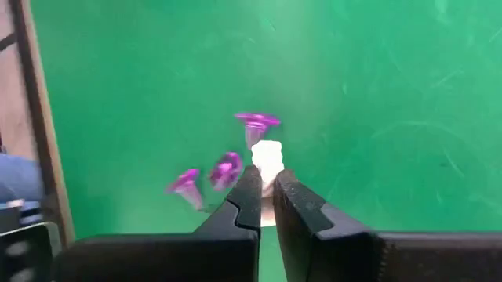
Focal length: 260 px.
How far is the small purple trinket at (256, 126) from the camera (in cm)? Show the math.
Actual size ≈ 1.6 cm
Endpoints: (245, 113), (264, 134)
Apparent size = sqrt((264 - 245)^2 + (134 - 113)^2) = 28 px
Distance = focal length * actual size / apparent size = 260 * 1.6 / 28 = 14.9 cm
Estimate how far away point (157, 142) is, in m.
0.162
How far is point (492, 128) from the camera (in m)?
0.106
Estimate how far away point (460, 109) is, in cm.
10.9
